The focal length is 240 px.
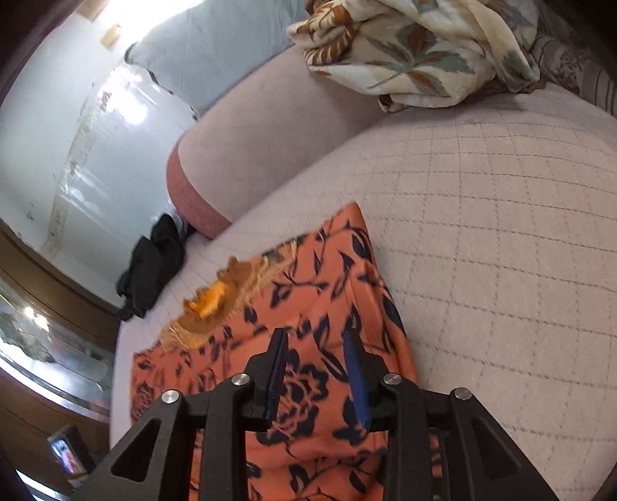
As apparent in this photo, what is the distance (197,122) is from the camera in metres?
0.370

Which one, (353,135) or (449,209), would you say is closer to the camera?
(449,209)

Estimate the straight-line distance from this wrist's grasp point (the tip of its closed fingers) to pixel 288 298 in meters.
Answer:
0.066

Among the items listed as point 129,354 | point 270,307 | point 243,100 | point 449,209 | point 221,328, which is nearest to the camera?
point 449,209

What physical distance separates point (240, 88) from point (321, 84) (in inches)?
6.07

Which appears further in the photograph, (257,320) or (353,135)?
(353,135)

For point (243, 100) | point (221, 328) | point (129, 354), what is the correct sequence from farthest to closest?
point (129, 354) → point (243, 100) → point (221, 328)

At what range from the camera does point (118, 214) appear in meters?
0.669

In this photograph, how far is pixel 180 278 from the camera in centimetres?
39.5

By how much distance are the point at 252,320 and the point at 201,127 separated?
39.7cm

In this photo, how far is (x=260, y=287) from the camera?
0.226 m

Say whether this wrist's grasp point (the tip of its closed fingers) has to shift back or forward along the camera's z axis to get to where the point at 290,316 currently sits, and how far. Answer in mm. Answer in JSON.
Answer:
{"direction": "forward", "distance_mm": 49}

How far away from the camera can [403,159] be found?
20.6 cm

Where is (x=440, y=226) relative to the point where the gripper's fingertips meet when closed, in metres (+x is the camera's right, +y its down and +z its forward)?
(0.090, -0.069, 0.020)

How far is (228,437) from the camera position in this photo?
0.049 meters

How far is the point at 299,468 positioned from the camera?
107 mm

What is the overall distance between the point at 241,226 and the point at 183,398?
1.004 ft

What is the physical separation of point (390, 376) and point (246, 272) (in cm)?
21.1

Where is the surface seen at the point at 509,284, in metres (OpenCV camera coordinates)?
(0.113, 0.008, 0.102)

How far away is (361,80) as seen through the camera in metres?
0.233

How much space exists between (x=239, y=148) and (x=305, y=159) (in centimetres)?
12.3

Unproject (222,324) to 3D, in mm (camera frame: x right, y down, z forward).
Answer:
(-94, 55, 232)

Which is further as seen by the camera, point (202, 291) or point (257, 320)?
point (202, 291)

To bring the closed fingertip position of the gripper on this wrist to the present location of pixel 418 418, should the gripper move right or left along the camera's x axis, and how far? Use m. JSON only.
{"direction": "right", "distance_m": 0.030}

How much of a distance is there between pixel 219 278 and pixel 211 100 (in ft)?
1.411

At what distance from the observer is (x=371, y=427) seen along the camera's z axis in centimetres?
6.3

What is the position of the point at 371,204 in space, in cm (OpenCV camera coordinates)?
(5.2, -5.9, 20.1)
